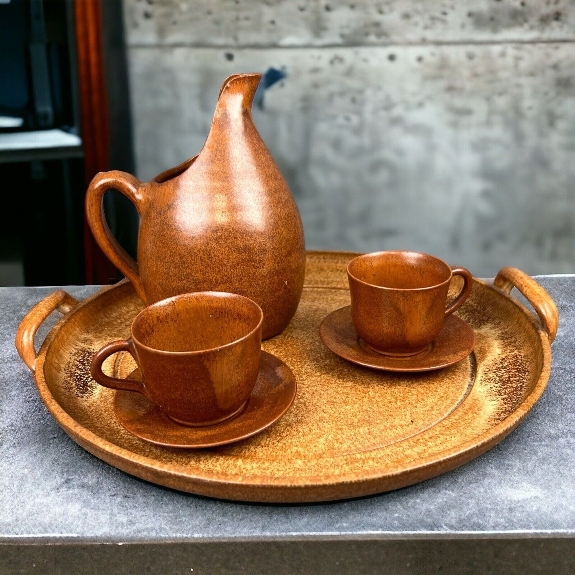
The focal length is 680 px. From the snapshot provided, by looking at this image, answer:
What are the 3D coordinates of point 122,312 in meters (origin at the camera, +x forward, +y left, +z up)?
(0.76, 0.18, -0.03)

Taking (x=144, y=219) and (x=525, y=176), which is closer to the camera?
(x=144, y=219)

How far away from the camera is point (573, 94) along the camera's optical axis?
59.1 inches

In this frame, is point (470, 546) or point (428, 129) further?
point (428, 129)

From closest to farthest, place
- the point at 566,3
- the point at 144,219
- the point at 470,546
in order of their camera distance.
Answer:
the point at 470,546, the point at 144,219, the point at 566,3

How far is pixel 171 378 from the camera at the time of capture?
0.46m

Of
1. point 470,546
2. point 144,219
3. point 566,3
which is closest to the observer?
point 470,546

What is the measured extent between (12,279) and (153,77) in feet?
2.01

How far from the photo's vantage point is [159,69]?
1469mm

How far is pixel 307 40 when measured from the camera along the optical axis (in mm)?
1451

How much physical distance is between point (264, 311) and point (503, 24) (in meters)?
1.10

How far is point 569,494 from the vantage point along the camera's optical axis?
0.46m

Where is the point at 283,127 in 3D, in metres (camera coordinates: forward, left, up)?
(1.52, 0.01, 0.36)

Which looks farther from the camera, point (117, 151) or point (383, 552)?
point (117, 151)

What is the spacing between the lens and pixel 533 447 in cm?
51

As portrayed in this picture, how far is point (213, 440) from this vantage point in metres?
0.47

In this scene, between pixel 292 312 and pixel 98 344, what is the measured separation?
0.20m

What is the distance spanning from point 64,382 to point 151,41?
3.47 ft

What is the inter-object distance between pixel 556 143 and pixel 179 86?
0.86 meters

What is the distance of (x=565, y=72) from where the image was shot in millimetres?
1484

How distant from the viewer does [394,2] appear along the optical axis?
1421 millimetres

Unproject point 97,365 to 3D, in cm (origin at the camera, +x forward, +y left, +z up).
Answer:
(49, 14, -6)

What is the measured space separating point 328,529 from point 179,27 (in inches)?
49.5
